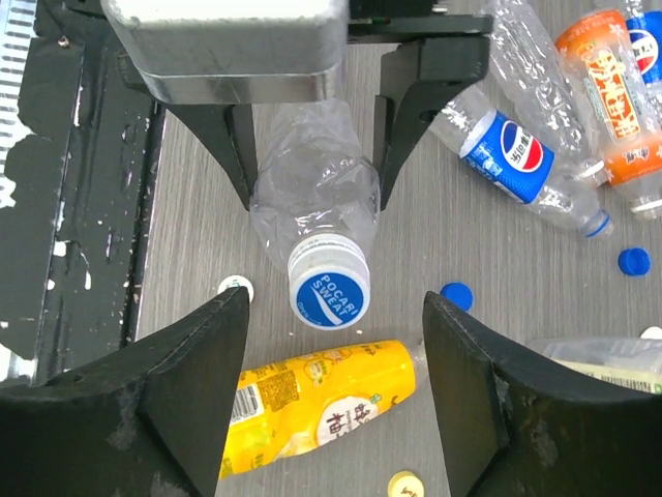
- Applying a synthetic depth-of-field filter focused right near the lens, which would lose less detail, the white cap seen at (328, 271) or the plain blue cap seen at (633, 261)?
- The white cap.
- Trimming the picture from its left side, which would disappear sooner: the white cap seen at (328, 271) or the plain blue cap seen at (633, 261)?
- The white cap.
- Which direction word would mislead someone about where the plain blue cap seen at (633, 261) is relative to the white cap seen at (328, 271), right or left?
- Left.
- With fake shallow focus locked on the nearest part of the scene, which of the white cap seen at (328, 271) or the plain blue cap seen at (633, 261) would look crisper?
- The white cap.
